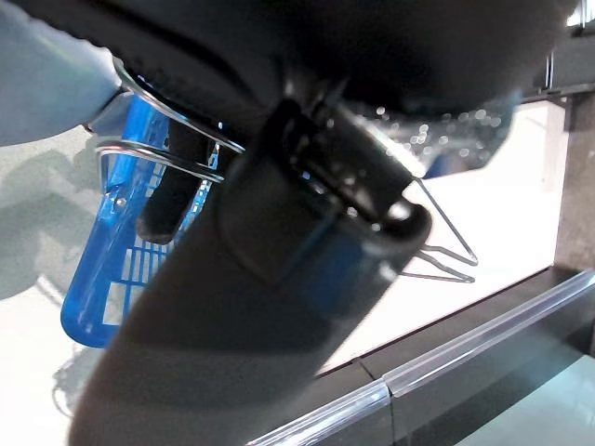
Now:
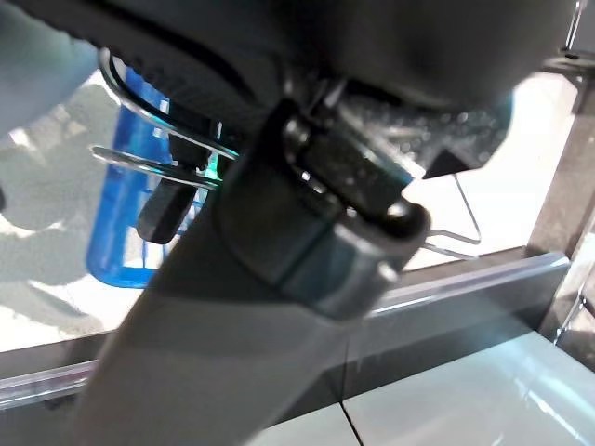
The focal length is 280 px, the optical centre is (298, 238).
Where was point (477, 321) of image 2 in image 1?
[523, 361]
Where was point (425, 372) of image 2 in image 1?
[481, 427]
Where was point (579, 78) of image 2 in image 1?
[564, 99]
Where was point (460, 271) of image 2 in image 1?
[496, 312]
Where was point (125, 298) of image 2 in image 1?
hidden
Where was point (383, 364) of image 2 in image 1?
[435, 432]
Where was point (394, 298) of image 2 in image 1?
[432, 361]
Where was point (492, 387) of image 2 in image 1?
[556, 433]
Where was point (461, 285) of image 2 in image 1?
[498, 330]
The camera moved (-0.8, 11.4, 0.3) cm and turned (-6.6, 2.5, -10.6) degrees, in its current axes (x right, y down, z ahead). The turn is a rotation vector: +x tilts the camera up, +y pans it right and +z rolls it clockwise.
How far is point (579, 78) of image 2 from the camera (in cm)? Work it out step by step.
Same point in image 1: (564, 99)
Lens distortion: too large to triangulate
Depth ~ 79.6 cm
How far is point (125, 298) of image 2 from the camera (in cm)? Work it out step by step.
Same point in image 1: hidden, so can't triangulate
Depth ~ 61.1 cm
